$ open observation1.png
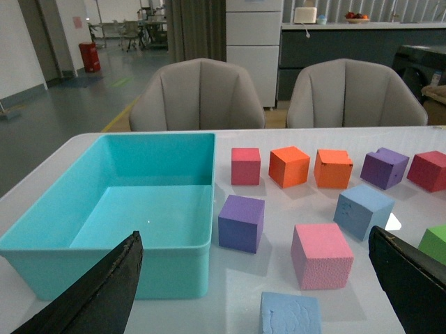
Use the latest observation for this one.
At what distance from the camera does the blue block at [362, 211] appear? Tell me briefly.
41.9 centimetres from the camera.
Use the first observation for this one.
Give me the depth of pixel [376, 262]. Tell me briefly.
Looks like 9.5 centimetres.
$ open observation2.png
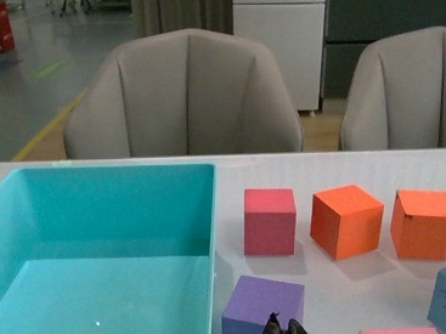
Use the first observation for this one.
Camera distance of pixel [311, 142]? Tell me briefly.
Maybe 77.6 centimetres.
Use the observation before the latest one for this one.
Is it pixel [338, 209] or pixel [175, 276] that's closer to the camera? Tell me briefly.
Pixel [175, 276], I think.
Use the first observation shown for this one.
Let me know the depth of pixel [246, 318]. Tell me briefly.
The depth is 33.5 centimetres.
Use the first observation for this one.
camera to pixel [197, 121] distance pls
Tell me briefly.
Depth: 109.4 centimetres.
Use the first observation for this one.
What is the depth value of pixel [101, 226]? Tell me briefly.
Pixel [101, 226] sits about 47.8 centimetres away.
